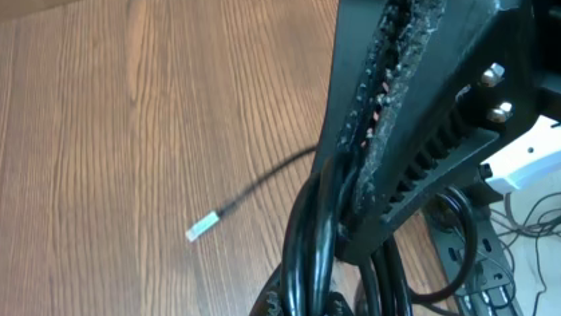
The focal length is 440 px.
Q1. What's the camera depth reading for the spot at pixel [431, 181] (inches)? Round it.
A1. 5 inches

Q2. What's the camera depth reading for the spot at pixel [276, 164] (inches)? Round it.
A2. 24 inches

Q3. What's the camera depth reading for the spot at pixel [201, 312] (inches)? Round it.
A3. 21 inches

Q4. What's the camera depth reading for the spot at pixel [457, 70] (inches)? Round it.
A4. 4 inches

